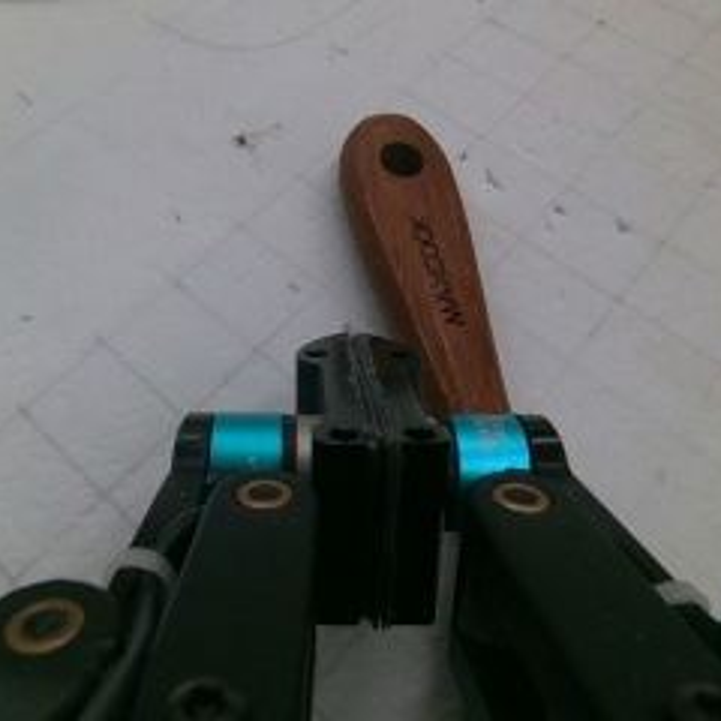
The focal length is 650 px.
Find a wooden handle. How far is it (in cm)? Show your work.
Position in the image: (407, 208)
Opposite edges: (370, 282), (472, 256)
Size in the image = sqrt((472 - 370)^2 + (282 - 256)^2) = 105 px
Real size: about 2.1 cm
Distance = focal length * real size / size in the image = 650 * 2.1 / 105 = 13.0 cm
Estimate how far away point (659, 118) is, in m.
0.162
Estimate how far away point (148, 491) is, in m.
0.117
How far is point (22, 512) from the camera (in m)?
0.115
